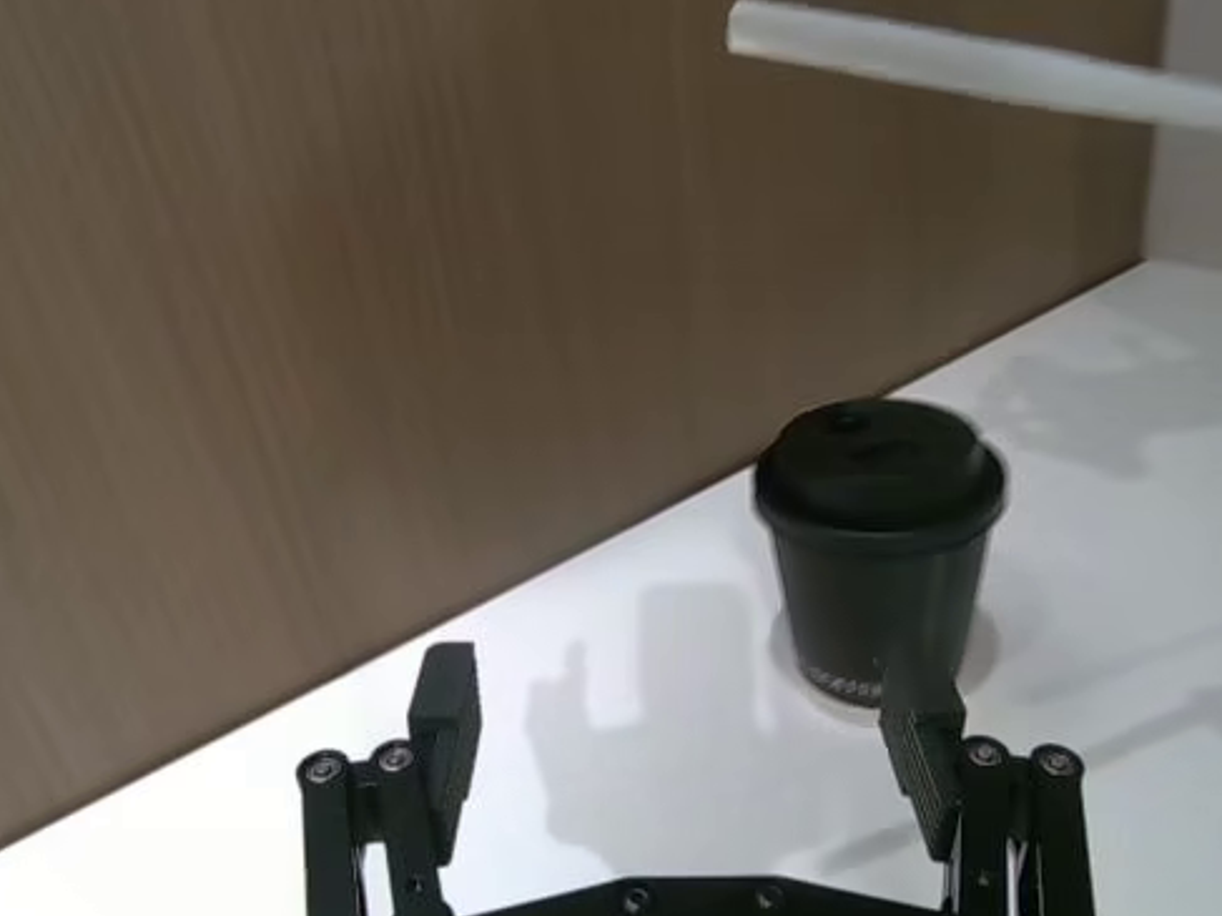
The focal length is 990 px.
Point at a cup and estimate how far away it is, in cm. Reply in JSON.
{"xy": [879, 558], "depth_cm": 31.4}
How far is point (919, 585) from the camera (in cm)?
32.1
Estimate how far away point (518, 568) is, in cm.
48.7
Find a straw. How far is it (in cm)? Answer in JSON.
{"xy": [1025, 81], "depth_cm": 17.1}
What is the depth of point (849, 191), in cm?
55.0
